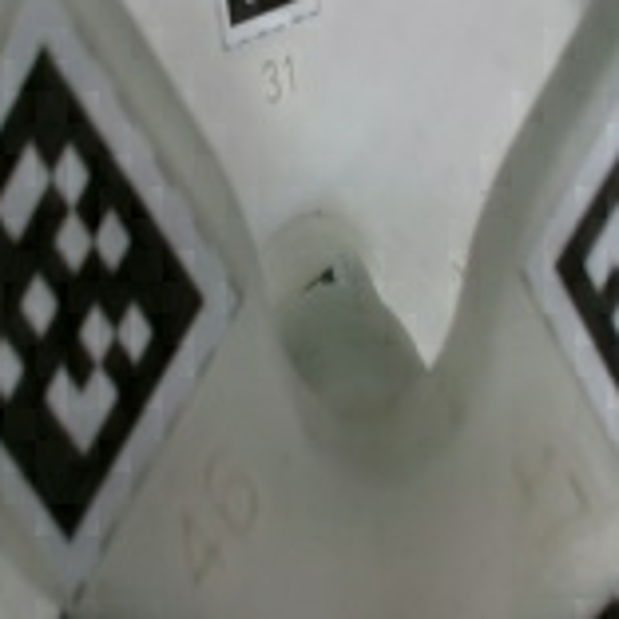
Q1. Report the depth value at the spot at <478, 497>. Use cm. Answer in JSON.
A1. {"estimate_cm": 6.6}

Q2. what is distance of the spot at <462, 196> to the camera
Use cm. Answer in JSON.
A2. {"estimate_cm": 17.5}

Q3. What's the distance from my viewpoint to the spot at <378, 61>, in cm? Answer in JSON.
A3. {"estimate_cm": 17.0}

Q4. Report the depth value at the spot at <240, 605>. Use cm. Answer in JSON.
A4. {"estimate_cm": 6.8}

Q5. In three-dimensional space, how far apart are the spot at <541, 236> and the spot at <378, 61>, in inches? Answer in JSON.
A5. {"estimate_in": 4.5}

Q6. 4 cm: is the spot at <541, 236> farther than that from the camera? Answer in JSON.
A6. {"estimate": true}

